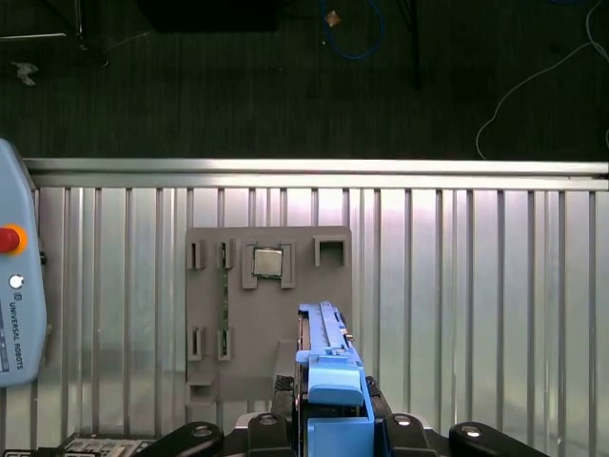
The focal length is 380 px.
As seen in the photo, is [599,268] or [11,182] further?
[599,268]

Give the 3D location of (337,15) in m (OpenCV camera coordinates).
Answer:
(0.114, -0.754, 1.298)

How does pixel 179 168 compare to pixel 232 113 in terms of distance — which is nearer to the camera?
pixel 179 168

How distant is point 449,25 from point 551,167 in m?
1.066

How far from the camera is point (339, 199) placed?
479mm

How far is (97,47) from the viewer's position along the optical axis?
1288 millimetres

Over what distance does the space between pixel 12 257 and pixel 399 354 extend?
0.482m

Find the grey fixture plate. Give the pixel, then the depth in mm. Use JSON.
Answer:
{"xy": [266, 323], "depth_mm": 468}

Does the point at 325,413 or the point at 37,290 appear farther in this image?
the point at 37,290

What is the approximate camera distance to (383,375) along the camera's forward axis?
0.478 m

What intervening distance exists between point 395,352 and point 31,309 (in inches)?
17.42

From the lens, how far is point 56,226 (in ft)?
1.563

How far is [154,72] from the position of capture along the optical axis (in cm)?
128.9

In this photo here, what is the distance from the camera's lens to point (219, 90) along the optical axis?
1.291 meters

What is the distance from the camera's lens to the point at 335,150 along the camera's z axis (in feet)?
4.244

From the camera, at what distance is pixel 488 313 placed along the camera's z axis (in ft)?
1.573

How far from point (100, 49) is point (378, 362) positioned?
4.572 ft

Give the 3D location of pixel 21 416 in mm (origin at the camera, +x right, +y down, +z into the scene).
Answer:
(-360, 234, 474)
